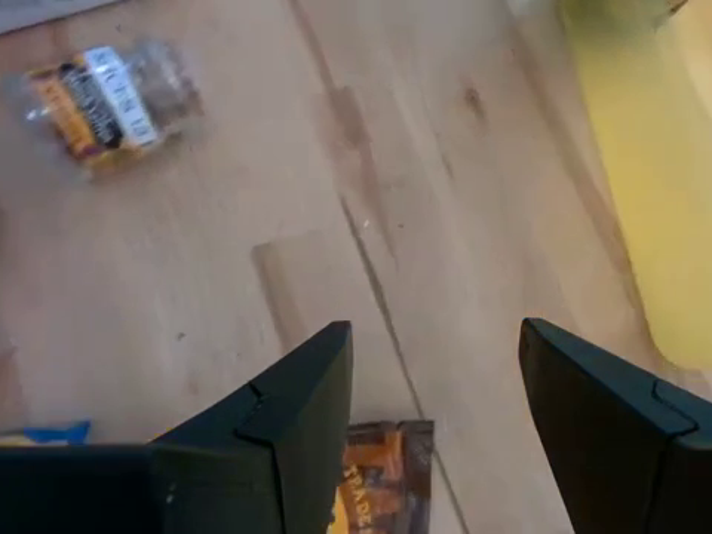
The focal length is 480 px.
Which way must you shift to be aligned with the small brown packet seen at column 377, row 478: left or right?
left
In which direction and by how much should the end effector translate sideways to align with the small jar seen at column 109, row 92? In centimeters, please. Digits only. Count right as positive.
-11.0
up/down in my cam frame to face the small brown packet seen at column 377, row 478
down
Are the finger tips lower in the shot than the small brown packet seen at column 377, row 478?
no
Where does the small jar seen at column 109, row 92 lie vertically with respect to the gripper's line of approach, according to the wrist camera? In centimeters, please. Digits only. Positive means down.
-5.3
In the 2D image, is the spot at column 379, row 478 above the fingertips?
no
